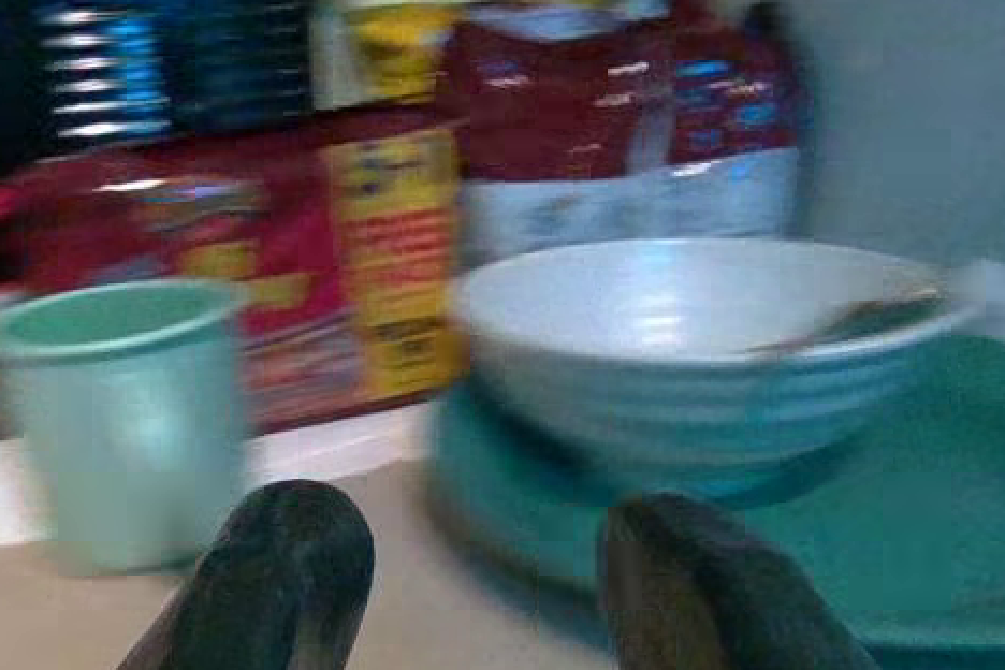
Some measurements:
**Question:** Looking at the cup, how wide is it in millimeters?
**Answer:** My estimate is 76 millimeters.

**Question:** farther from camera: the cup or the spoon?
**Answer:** The spoon, I'd say.

